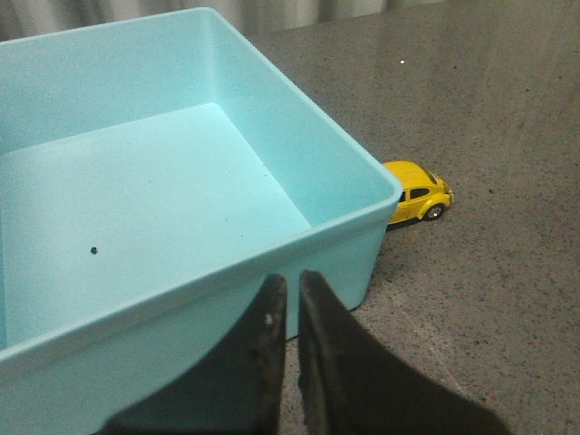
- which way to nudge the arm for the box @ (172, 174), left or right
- Left
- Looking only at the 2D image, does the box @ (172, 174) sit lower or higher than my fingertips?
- Higher
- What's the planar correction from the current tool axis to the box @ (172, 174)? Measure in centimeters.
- Left: 10.2 cm; down: 4.8 cm
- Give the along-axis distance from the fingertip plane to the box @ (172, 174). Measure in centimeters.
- Approximately 28.9 cm
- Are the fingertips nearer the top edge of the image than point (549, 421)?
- Yes
